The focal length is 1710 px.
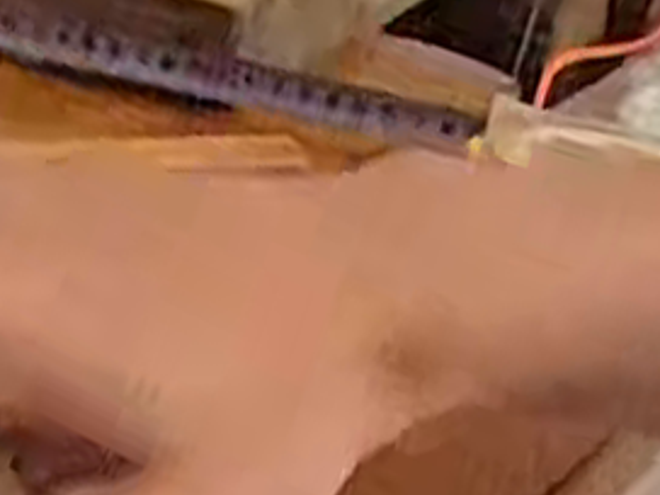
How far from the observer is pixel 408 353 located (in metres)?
0.304

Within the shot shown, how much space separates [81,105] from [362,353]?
314 mm

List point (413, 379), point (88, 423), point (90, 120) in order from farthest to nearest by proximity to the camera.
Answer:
1. point (90, 120)
2. point (413, 379)
3. point (88, 423)

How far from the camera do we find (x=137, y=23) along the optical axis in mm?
586

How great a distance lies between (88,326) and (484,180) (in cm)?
8.8

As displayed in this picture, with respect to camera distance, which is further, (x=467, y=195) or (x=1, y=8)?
(x=1, y=8)

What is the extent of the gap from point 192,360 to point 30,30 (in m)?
0.336

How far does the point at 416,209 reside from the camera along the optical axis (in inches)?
12.63

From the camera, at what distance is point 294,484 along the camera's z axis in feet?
0.930

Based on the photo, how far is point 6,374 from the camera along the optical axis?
261 mm

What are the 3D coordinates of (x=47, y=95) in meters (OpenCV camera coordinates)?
(-0.098, -0.053, 0.591)

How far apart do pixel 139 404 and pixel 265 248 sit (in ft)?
0.163

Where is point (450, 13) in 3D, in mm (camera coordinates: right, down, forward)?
(96, -189, 1393)

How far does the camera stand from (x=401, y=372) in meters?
0.301

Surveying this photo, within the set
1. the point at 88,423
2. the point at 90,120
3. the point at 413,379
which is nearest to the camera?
the point at 88,423

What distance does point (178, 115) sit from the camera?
0.579m

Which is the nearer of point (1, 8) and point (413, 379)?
point (413, 379)

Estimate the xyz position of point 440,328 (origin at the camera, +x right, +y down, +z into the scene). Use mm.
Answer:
(20, 15, 310)

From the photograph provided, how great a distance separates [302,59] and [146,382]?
1.048 feet

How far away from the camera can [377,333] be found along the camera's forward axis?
30.0cm

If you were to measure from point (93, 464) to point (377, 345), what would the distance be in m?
0.058

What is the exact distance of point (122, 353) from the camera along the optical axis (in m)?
0.275
